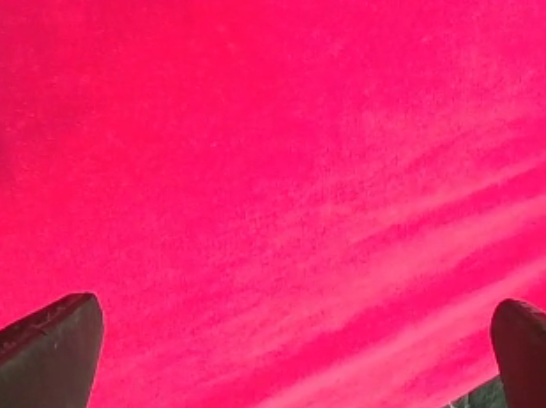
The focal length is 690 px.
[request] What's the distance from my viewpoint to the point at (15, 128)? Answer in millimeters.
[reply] 170 mm.
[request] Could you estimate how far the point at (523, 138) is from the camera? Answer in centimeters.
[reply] 24.7 cm.
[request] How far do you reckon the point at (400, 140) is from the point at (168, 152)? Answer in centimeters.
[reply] 7.7 cm.
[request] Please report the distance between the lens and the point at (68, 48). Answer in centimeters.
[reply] 16.6 cm.
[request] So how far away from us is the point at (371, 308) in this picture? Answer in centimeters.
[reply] 25.6 cm.
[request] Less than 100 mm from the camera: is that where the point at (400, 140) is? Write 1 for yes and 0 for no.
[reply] 0
